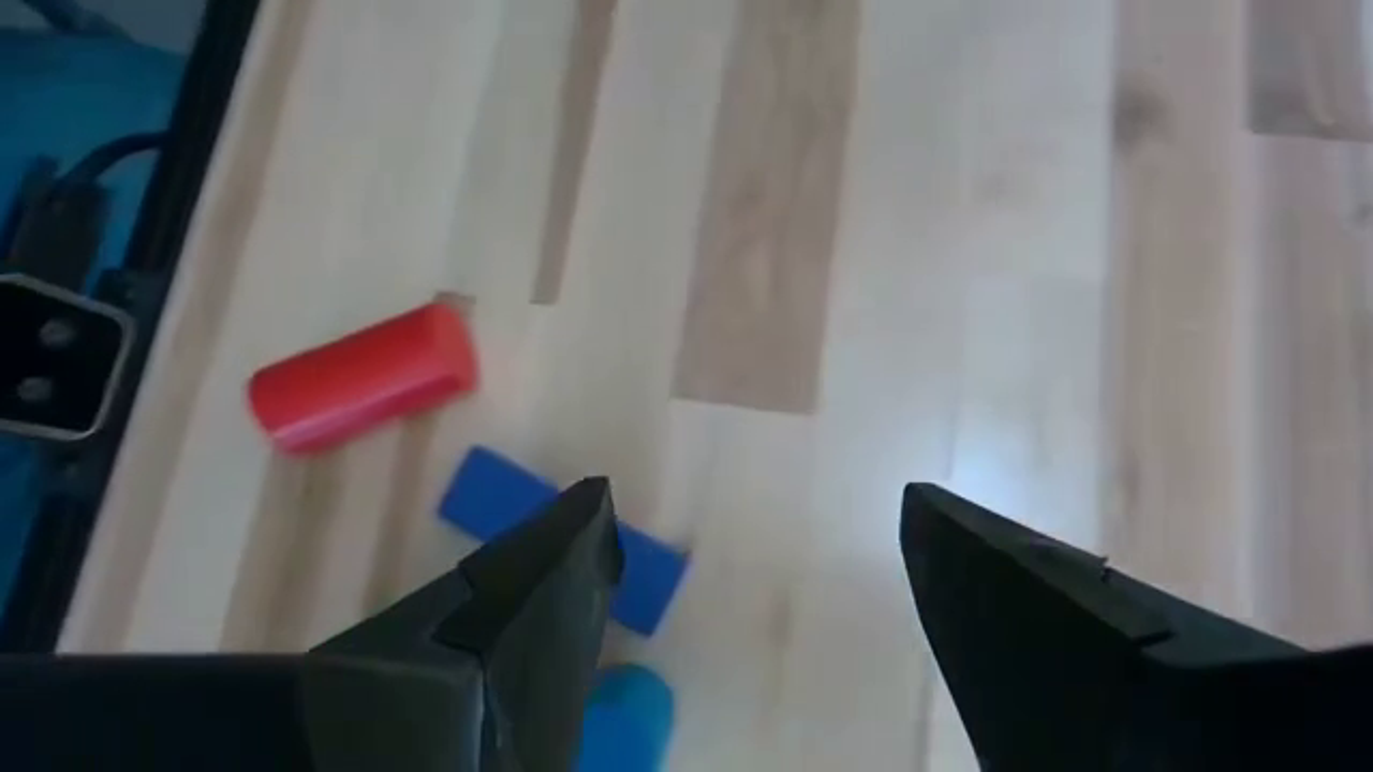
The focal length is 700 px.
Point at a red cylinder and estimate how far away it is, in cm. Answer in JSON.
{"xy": [389, 372], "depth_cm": 20.7}
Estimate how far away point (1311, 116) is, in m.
0.229
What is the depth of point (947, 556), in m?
0.090
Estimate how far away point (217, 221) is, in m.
0.251
